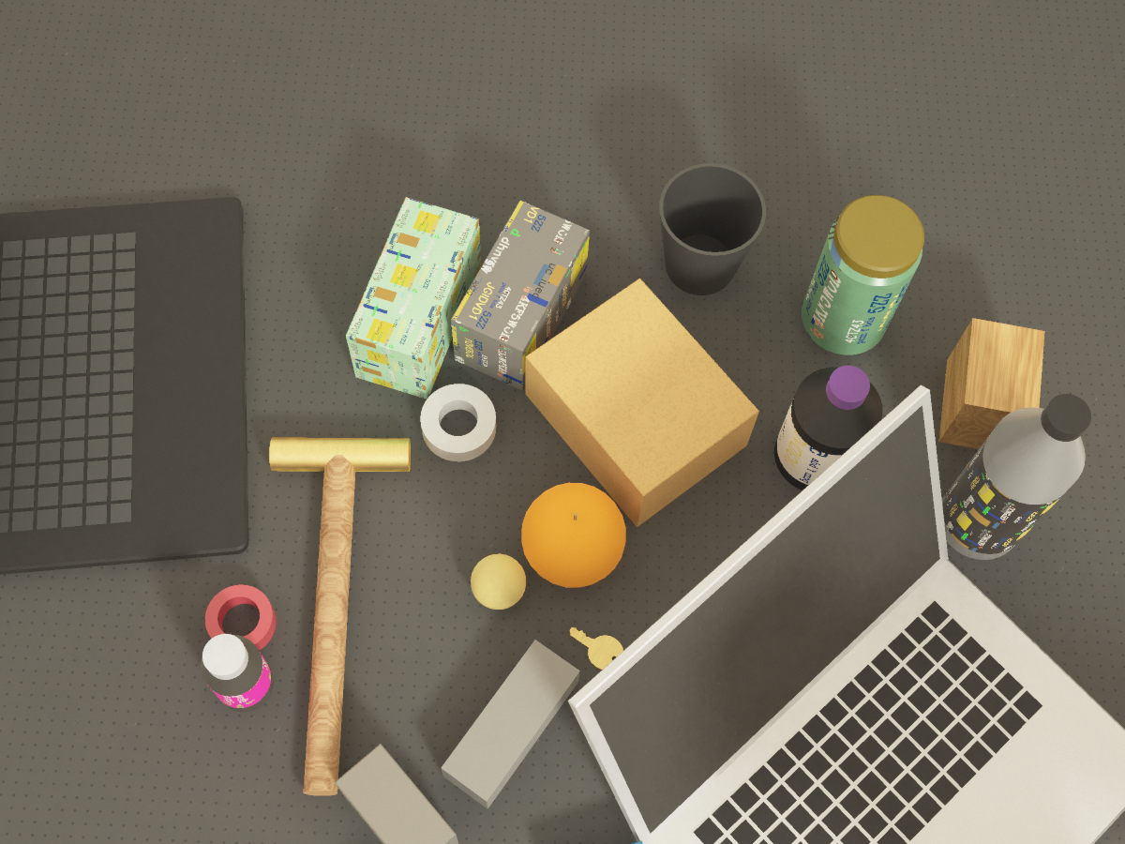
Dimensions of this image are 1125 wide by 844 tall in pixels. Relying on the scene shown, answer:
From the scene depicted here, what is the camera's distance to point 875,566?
1101mm

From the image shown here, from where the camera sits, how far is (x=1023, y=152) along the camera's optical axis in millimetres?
1342

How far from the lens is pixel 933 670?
1138 millimetres

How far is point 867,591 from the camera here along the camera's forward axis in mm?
1113

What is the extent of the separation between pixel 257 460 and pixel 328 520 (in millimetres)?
91

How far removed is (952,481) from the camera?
1.214 metres

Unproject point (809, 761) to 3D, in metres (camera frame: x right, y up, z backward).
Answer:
(0.184, -0.253, -1.108)

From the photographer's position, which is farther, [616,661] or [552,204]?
[552,204]

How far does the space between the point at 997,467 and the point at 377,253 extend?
1.808ft

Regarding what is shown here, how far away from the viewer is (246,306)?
4.136 feet

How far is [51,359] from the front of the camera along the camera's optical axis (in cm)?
122.2

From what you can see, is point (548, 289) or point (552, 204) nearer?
point (548, 289)

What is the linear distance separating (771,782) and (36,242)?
2.469 ft

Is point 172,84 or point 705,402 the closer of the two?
point 705,402

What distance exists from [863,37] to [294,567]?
0.717 m

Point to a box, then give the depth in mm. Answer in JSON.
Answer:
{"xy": [519, 293], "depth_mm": 1186}

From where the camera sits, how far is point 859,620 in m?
1.127

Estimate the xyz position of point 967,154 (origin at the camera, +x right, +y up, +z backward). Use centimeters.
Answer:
(36.5, 24.1, -133.9)
